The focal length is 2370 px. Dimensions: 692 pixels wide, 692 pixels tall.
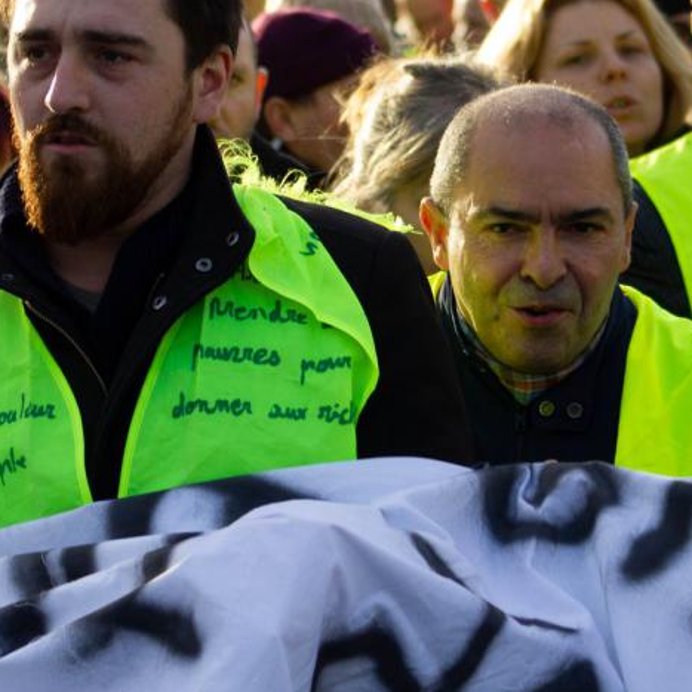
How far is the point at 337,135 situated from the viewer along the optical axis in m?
6.13

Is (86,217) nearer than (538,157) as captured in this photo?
Yes

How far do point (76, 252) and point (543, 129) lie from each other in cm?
90

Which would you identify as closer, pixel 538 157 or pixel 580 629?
pixel 580 629

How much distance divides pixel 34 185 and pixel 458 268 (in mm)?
921

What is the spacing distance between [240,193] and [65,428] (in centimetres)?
46

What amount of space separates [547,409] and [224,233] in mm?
808

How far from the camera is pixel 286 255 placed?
3.32 metres

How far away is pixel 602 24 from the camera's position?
5.63 m

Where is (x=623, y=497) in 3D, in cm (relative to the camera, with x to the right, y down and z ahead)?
(37, 20, 314)

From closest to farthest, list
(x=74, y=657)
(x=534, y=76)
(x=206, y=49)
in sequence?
(x=74, y=657), (x=206, y=49), (x=534, y=76)

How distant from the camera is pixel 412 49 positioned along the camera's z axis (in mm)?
7695

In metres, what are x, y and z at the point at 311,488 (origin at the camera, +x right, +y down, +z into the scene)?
(-0.04, 0.19, 3.12)

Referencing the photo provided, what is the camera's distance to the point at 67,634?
9.44 ft

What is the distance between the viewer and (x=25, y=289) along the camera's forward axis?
10.7 feet

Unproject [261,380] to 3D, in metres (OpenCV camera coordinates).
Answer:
(-0.12, 0.05, 3.24)

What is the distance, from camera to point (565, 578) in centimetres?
310

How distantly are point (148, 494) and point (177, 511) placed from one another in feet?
0.17

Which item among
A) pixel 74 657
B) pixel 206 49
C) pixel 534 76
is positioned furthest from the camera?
pixel 534 76

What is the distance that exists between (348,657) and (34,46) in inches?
39.9

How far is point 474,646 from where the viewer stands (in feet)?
9.61

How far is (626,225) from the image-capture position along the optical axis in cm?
391

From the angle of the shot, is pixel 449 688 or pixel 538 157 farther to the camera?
pixel 538 157
